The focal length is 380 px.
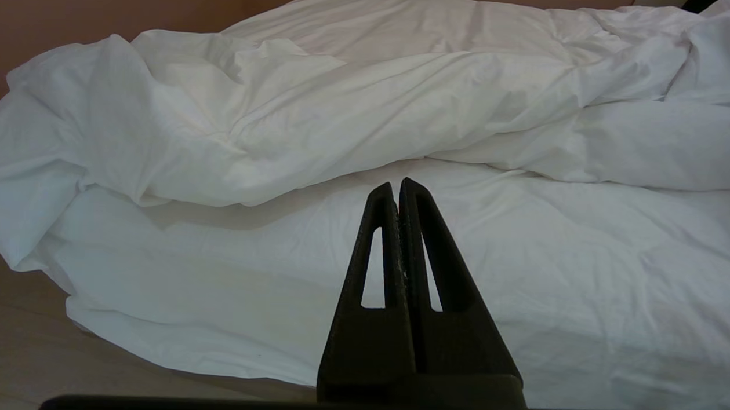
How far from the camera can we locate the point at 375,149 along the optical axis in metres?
0.49

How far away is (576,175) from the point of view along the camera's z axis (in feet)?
2.04

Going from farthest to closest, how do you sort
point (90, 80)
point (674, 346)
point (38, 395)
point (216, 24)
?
point (216, 24) → point (38, 395) → point (90, 80) → point (674, 346)

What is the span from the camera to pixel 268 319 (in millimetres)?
551

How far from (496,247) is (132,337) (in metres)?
0.61

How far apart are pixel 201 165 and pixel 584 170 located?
1.906ft

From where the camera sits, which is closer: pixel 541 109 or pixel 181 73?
pixel 181 73

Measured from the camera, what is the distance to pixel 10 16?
1212 millimetres

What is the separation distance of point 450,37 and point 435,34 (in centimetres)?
4.7

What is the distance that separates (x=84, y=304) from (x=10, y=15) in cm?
116.2

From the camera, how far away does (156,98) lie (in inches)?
16.22

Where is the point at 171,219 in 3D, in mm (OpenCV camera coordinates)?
(-269, 21, 524)

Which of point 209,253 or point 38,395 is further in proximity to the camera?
point 38,395

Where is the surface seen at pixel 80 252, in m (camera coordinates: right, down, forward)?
(-0.446, 0.075, 0.587)

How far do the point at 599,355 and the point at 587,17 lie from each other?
1477mm

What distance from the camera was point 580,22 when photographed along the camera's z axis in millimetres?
1412

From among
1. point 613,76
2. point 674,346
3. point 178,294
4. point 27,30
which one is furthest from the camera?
point 27,30

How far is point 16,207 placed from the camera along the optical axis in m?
0.52

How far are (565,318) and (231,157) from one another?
429 millimetres

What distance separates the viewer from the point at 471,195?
0.57 m

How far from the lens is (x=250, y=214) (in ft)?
1.71

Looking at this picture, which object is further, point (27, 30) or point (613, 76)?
point (27, 30)

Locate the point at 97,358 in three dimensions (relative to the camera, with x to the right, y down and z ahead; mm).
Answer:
(-671, 385, 935)
